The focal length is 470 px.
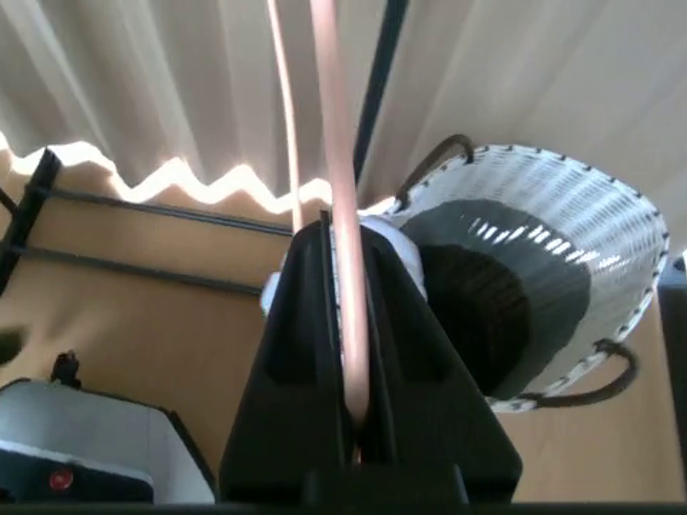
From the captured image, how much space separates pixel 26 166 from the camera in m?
1.062

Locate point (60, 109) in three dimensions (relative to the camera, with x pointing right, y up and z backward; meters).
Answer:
(-0.588, 0.309, -0.918)

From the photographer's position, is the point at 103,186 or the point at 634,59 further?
the point at 103,186

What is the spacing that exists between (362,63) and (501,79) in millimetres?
247

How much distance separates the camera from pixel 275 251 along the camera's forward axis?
107.1cm

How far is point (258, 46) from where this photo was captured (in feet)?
2.550

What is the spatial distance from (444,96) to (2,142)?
102.4 centimetres

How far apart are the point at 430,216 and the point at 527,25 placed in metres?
0.336

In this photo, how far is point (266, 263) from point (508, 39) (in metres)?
0.640

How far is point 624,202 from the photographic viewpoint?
75.7 cm

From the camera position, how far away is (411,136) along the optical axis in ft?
3.198

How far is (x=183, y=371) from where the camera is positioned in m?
0.945

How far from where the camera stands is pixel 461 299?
3.418 ft

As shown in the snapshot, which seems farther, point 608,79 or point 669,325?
point 669,325

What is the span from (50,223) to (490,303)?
100.0 cm

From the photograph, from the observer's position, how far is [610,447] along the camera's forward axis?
1.086 meters

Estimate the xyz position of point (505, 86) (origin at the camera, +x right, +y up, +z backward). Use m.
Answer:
(0.286, 0.303, -0.846)

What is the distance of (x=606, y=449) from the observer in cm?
108.2

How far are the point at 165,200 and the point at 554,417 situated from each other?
1028 mm

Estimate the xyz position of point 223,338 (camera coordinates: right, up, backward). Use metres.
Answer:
(-0.257, -0.174, -0.981)
